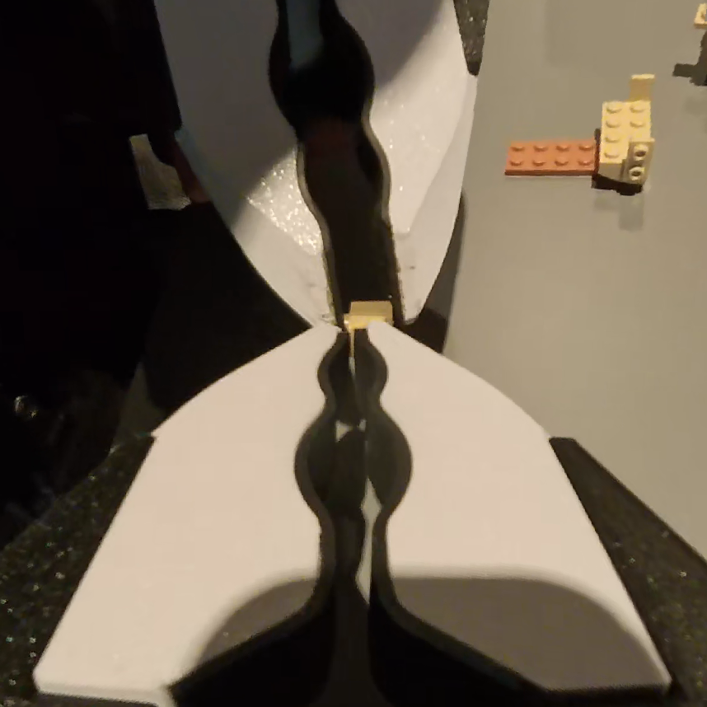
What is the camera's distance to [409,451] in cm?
9.3

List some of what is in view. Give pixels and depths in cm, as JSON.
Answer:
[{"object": "tan-and-brown sub-assembly", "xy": [603, 143], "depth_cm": 23.2}]

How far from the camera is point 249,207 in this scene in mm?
143

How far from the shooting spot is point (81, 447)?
231mm

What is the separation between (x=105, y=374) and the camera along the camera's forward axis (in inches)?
10.25

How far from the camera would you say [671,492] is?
17.2 centimetres

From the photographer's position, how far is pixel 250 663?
0.214 feet

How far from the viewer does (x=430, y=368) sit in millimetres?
111

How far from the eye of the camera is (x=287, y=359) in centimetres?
11.3
